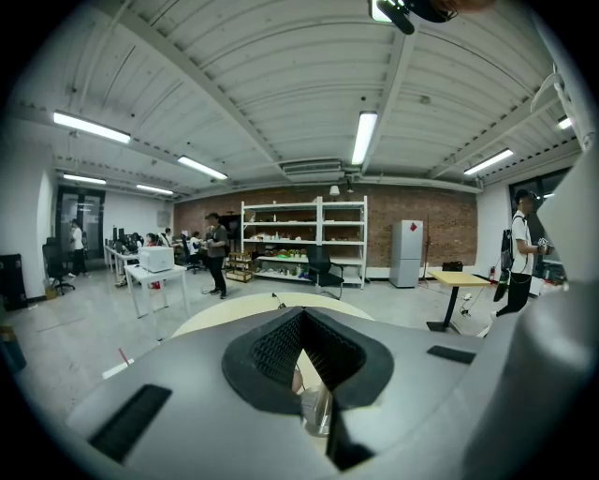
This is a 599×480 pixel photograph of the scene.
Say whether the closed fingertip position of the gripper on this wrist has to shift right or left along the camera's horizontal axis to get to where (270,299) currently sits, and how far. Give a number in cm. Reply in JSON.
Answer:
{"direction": "left", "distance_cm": 20.8}

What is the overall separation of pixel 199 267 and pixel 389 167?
20.221 feet

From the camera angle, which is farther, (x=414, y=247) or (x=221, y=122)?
(x=414, y=247)

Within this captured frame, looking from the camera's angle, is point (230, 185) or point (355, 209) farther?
point (230, 185)

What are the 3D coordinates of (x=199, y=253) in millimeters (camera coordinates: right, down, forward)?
(-3010, 463, 3667)

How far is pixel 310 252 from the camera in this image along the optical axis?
257.9 centimetres

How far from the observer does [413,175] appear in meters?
3.056

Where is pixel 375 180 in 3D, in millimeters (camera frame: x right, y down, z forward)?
(1759, -1360, 2979)

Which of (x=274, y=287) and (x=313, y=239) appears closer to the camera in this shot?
(x=274, y=287)

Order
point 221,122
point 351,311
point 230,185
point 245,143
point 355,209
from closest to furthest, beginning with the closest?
point 351,311
point 221,122
point 245,143
point 355,209
point 230,185

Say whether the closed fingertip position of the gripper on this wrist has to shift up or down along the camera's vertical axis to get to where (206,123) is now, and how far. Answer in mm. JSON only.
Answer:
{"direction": "up", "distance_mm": 1791}

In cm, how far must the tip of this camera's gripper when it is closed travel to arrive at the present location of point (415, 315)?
260.3

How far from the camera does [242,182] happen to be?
4.103 meters

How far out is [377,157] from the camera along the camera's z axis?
8.533 ft

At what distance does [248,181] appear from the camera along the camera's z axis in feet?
13.275

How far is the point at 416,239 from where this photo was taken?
2578mm

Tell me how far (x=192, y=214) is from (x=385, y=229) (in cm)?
647.4

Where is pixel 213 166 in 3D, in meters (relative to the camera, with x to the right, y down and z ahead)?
(-2.191, -1.800, 2.999)

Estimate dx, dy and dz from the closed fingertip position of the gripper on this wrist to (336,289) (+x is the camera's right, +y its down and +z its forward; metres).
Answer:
(0.727, 1.014, 2.695)

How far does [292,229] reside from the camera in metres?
3.686

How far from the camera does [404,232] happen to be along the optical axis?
2645 millimetres

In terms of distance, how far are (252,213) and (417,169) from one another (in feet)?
15.146

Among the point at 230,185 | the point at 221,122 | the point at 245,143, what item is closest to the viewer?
the point at 221,122

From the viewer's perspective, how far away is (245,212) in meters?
3.909

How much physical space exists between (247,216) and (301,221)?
1620 millimetres

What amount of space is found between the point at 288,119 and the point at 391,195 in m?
2.933

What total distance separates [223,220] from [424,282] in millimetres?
5811
